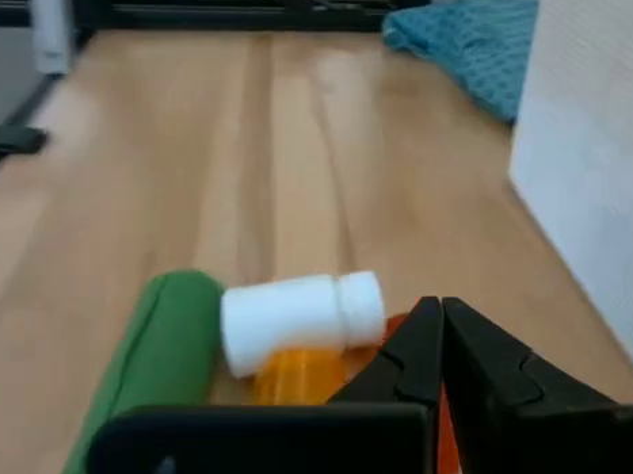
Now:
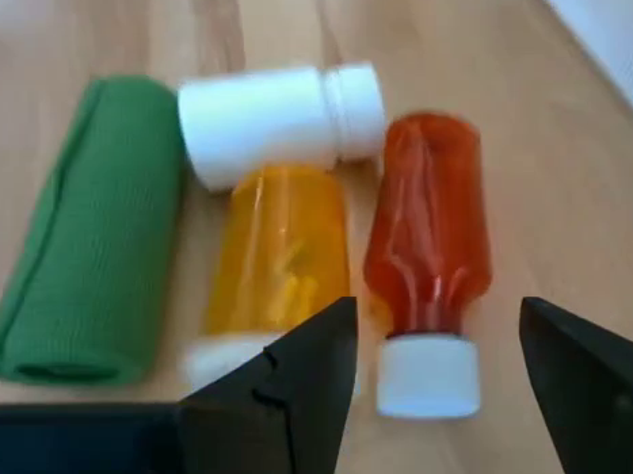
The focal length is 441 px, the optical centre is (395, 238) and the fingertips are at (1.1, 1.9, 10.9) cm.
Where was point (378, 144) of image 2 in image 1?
[378, 335]
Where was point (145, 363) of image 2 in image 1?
out of view
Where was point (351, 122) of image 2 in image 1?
[357, 318]
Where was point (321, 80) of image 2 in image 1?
[335, 286]
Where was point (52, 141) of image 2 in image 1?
[115, 327]
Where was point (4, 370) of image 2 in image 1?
out of view
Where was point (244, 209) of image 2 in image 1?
[267, 388]
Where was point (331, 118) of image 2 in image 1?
[342, 315]
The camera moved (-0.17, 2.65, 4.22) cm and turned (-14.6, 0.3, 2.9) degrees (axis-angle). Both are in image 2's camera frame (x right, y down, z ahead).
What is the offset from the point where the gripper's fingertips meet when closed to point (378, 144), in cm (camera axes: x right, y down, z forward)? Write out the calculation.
Same point in image 1: (378, 335)
Lens distortion: small
With the camera's turn undone = (378, 335) rotated by (14.6, -0.3, -2.9) degrees = (378, 222)
Shift in y = 222 − 144 = 78 px
Pixels from centre = 222 − 238 = -16 px
Depth = (focal length × move down − pixels from centre × move ahead) ÷ shift = (441 × 2.65 − (-16) × 4.22) ÷ 78 = (1168.65 − (-67.52)) ÷ 78 = 1236.17 ÷ 78 = 15.8 cm
Right of the camera = (x − centre x) × depth ÷ focal length = (378 − 395) × 15.8 ÷ 441 = -0.6 cm
Down from the camera = (y − centre y) × depth ÷ focal length = (144 − 238) × 15.8 ÷ 441 = -3.4 cm
Offset = (right, down, depth) − fingertips = (-0.6, -3.4, 15.8) − (1.1, 1.9, 10.9) = (-1.7, -5.3, 4.9) cm
Is that point where the fingertips would close? no
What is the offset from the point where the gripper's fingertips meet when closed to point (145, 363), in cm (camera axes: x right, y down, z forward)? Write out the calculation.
Same point in image 1: out of view, so can't triangulate
Depth by eye ≈ 12.8 cm
Right of the camera = (x − centre x) × depth ÷ focal length = (145 − 395) × 12.8 ÷ 441 = -7.3 cm
Down from the camera = (y − centre y) × depth ÷ focal length = (363 − 238) × 12.8 ÷ 441 = 3.6 cm
Offset = (right, down, depth) − fingertips = (-7.3, 3.6, 12.8) − (1.1, 1.9, 10.9) = (-8.4, 1.7, 1.9) cm
Is that point where the fingertips would close? no
